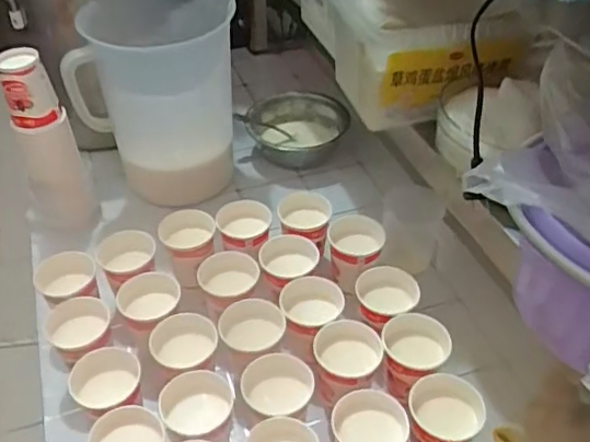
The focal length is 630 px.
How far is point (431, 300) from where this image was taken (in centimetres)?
80.3

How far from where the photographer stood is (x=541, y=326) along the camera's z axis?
53.0 centimetres

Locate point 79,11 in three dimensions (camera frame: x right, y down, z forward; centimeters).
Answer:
(-32.2, -31.3, 92.8)

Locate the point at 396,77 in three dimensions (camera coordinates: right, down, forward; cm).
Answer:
(10.5, -14.9, 65.2)

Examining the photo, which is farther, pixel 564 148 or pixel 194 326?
pixel 194 326

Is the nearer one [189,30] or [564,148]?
[564,148]

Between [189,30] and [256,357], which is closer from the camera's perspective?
[256,357]

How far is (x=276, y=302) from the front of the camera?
701mm

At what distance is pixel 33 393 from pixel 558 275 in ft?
4.664

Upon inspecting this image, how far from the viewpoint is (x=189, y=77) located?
826 millimetres

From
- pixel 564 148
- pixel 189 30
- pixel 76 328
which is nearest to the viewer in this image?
pixel 564 148

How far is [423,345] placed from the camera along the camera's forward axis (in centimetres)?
64.9

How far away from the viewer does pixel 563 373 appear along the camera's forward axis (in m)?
0.700

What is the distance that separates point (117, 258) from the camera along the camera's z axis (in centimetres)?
75.9

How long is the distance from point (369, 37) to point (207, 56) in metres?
0.231

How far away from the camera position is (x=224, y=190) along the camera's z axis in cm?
92.9

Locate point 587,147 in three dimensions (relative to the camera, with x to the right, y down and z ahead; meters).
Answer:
(0.183, -0.046, 0.400)

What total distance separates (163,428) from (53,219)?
0.402 meters

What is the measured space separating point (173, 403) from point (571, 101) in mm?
432

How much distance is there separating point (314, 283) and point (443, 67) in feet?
0.883

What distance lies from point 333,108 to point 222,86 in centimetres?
25.6

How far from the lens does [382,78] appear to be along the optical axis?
65.3 centimetres

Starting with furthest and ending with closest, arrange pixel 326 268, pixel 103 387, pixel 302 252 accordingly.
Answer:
pixel 326 268
pixel 302 252
pixel 103 387
